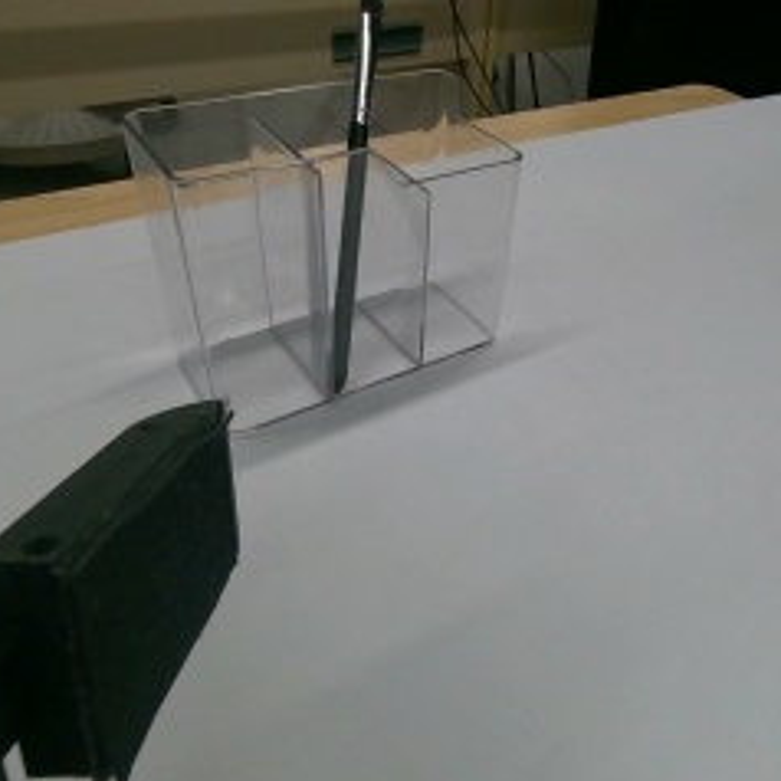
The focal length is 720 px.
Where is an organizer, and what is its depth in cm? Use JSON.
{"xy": [270, 241], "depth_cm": 22.4}
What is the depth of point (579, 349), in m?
0.32
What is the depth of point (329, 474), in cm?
25.3
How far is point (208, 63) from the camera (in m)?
1.34
